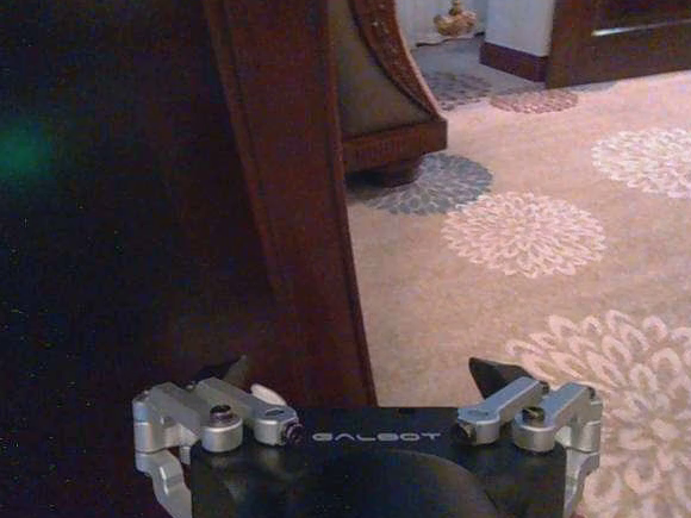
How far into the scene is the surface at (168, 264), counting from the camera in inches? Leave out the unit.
12.5
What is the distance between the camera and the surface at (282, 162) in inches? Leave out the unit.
12.2
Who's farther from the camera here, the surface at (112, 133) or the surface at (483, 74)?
surface at (483, 74)
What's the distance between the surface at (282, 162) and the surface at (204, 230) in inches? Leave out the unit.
2.8
